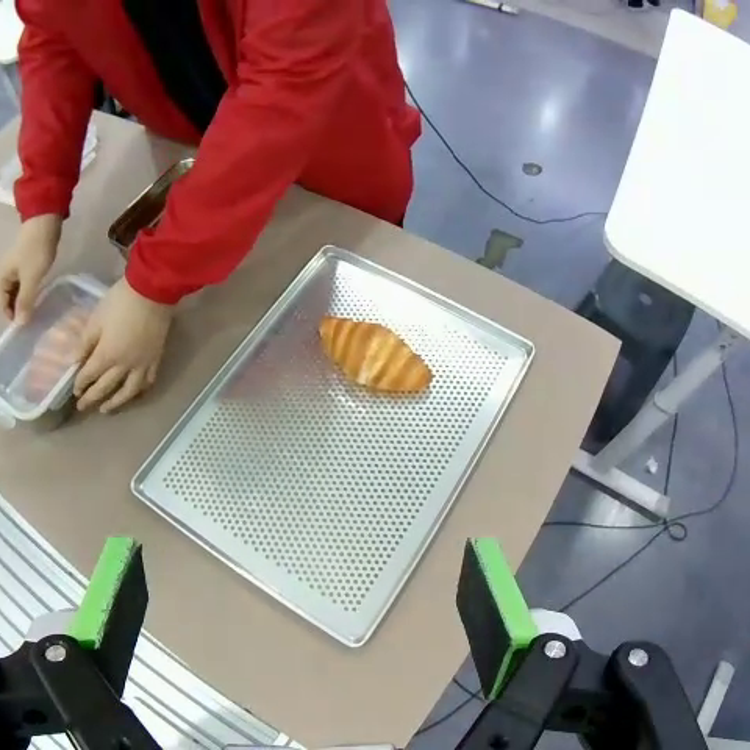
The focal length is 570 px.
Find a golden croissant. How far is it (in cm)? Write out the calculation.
Location: (371, 352)
Endpoints: (329, 316), (411, 392)
Size in the image = √((411 - 329)² + (392 - 316)²) = 112 px
Physical size ≈ 13.1 cm
Distance = focal length × physical size / size in the image = 570 × 13.1 / 112 = 66.7 cm
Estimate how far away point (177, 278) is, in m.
0.57
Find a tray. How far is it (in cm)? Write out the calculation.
Location: (319, 483)
Endpoints: (231, 357), (451, 503)
Size in the image = √((451 - 231)² + (503 - 357)²) = 264 px
Physical size ≈ 30.7 cm
Distance = focal length × physical size / size in the image = 570 × 30.7 / 264 = 66.3 cm
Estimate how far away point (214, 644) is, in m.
0.54
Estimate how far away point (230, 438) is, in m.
0.64
